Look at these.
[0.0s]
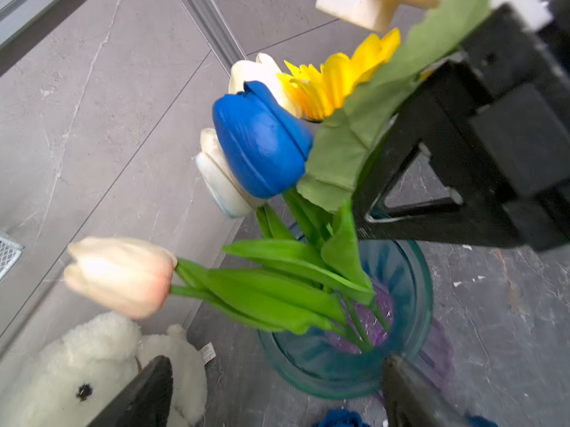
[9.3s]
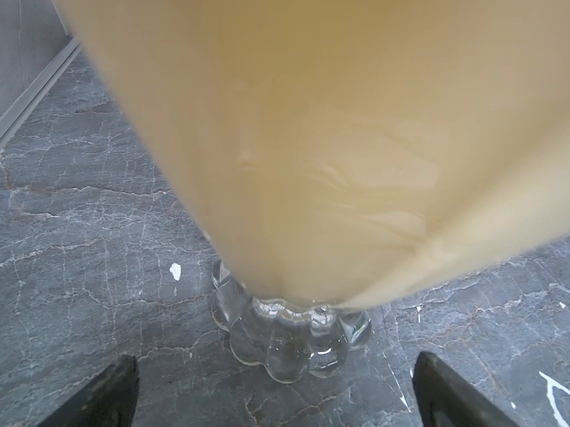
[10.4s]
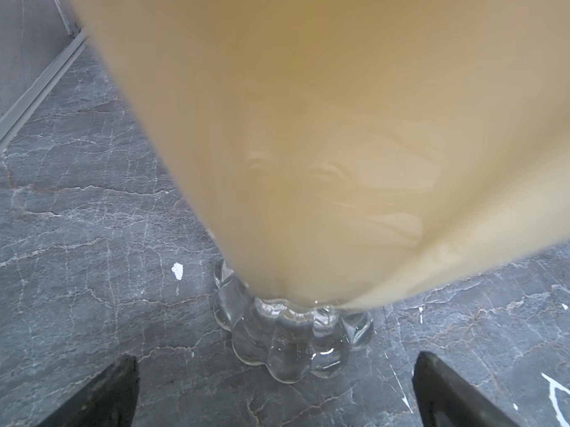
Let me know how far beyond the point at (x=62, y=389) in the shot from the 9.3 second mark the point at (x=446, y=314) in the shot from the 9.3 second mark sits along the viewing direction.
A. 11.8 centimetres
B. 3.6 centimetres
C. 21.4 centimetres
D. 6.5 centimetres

B

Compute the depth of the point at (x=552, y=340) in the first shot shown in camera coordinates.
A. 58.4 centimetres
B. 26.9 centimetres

B

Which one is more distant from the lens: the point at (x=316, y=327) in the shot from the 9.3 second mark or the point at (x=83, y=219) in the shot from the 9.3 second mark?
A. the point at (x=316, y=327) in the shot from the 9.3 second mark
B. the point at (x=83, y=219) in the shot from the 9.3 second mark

B

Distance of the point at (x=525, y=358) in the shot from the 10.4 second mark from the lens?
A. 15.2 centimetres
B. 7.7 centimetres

A

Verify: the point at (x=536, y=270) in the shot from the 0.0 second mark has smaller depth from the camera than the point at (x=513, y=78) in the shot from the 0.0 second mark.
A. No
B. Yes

A

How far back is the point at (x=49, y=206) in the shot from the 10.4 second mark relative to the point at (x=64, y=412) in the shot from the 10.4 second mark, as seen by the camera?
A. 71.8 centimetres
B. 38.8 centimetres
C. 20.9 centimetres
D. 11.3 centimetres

D

